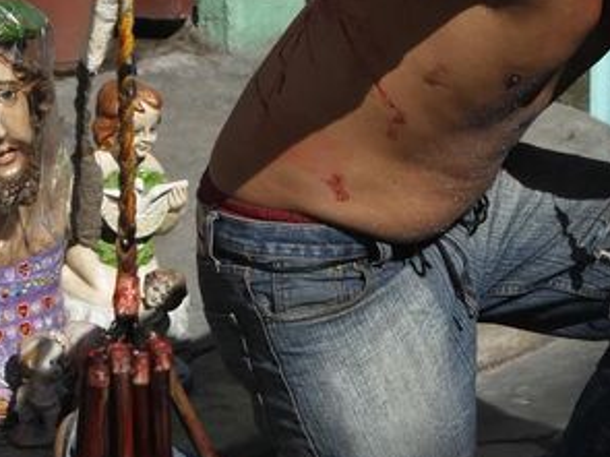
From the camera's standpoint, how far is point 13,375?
4.81m

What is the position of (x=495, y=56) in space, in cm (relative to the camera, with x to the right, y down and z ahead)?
(28, -25, 344)

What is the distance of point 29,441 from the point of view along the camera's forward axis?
15.5 feet

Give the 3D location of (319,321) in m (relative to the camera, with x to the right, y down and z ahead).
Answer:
(0.02, 0.14, 3.59)

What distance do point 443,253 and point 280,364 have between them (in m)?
0.33

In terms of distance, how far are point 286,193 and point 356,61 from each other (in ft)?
0.78

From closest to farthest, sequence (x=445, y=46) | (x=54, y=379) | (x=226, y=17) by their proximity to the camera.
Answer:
(x=445, y=46), (x=54, y=379), (x=226, y=17)

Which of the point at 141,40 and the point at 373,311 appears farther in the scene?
the point at 141,40

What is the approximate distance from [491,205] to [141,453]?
0.94m

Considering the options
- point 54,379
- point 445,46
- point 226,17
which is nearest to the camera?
point 445,46

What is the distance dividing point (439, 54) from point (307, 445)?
2.15ft

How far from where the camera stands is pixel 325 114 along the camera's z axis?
354 cm

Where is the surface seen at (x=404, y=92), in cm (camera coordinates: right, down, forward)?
(15, -20, 350)

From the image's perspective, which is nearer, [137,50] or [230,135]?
[230,135]

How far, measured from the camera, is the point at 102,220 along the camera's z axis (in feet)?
16.5

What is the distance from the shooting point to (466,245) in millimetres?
3783

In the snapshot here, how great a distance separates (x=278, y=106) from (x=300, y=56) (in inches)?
3.3

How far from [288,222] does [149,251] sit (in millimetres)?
1609

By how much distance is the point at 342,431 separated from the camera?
361 centimetres

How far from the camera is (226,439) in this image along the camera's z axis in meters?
4.82

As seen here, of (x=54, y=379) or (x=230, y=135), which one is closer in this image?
(x=230, y=135)

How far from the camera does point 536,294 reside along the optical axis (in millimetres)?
3899

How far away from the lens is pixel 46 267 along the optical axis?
4.85m
